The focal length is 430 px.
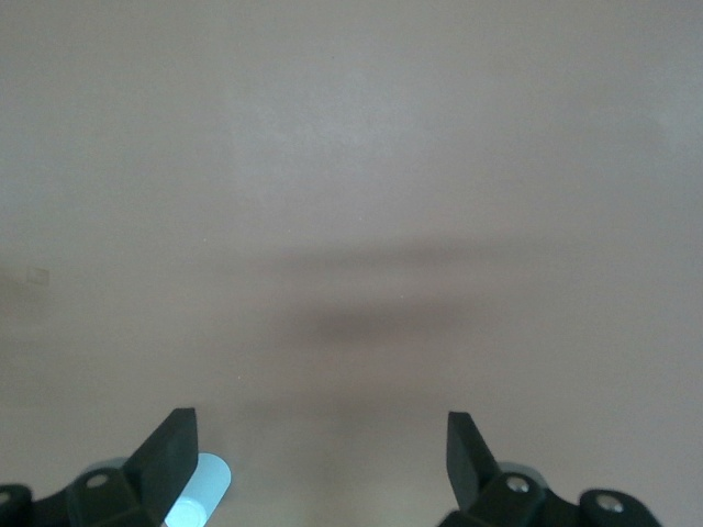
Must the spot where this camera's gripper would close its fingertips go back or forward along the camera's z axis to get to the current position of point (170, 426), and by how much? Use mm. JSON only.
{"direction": "back", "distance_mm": 32}

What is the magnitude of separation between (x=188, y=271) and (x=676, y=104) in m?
0.66

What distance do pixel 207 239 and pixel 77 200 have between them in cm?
17.5

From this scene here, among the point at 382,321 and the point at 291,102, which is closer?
the point at 291,102

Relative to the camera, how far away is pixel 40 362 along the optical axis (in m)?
0.59

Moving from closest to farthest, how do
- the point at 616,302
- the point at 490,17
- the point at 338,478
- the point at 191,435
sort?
1. the point at 191,435
2. the point at 490,17
3. the point at 616,302
4. the point at 338,478

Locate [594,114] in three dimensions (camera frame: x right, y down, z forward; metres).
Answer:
(0.302, -0.189, 0.530)

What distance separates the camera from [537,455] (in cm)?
62.3

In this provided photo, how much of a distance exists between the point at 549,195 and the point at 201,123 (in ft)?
1.49

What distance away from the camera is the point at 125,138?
0.54 metres

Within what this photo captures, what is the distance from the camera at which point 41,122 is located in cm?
53.1

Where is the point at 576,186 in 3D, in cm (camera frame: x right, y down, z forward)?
(28.7, -10.3, 54.7)

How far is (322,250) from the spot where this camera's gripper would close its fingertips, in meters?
0.41

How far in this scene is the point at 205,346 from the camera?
0.59m

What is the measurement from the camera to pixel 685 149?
53.8 cm

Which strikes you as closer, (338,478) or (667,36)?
(667,36)

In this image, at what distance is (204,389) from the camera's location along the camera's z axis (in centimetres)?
60.1

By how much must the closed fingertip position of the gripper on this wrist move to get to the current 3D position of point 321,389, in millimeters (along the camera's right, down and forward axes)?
(-36, 116, 438)

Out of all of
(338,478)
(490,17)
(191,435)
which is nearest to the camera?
(191,435)

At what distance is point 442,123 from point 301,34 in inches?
7.98

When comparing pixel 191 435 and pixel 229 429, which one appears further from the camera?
pixel 229 429

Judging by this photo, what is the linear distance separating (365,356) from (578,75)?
45.2cm

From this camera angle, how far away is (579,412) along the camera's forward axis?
609mm

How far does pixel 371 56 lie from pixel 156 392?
1.768 feet

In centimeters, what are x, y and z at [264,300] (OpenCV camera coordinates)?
(-12.2, 4.7, 57.6)

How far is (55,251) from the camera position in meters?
0.56

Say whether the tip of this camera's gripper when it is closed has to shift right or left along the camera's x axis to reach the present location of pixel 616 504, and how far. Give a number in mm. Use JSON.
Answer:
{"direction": "right", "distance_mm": 69}
